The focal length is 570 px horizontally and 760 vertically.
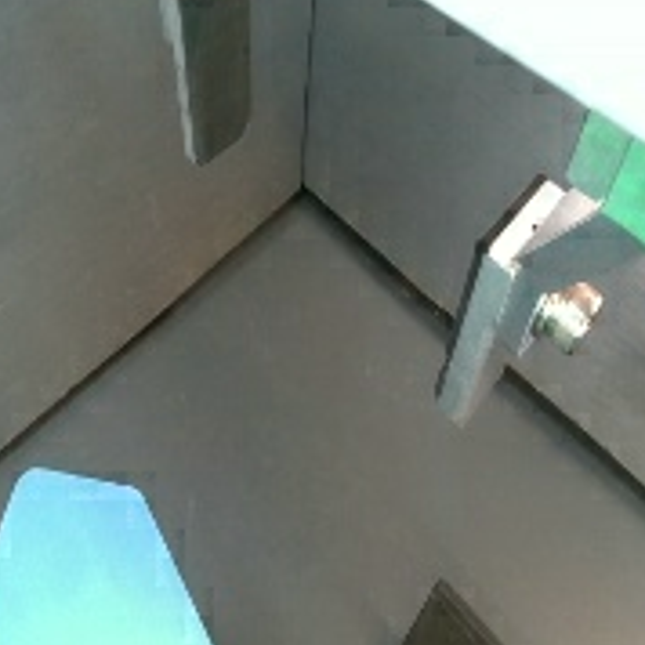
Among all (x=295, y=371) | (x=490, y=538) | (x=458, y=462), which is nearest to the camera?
(x=490, y=538)

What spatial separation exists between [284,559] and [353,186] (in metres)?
0.20

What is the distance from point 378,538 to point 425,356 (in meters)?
0.10

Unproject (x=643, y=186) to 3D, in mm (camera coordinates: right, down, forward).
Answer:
(51, -16, 94)

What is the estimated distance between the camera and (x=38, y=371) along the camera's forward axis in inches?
12.29

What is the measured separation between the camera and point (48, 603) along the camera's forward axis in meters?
0.12

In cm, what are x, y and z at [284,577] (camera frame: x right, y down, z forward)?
(-1.9, 9.7, 28.2)

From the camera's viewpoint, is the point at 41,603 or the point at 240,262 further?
the point at 240,262

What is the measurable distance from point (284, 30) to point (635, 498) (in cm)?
31.2

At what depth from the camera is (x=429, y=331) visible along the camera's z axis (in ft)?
1.19

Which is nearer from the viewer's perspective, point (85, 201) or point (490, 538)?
point (490, 538)

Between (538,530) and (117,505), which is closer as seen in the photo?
(117,505)

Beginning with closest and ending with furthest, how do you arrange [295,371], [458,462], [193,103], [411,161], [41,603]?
1. [41,603]
2. [193,103]
3. [458,462]
4. [295,371]
5. [411,161]

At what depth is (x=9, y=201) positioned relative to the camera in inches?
11.92

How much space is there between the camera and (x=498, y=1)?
0.238ft

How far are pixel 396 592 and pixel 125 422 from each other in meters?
0.17

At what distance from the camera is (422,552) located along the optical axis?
29.2 centimetres

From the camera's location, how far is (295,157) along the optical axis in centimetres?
41.1

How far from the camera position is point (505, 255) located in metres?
0.11

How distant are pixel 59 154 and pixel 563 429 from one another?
31.2 cm

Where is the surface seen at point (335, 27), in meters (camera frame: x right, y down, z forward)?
(0.008, -0.155, 0.406)

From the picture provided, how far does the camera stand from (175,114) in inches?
14.06

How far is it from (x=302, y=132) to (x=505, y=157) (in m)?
0.14
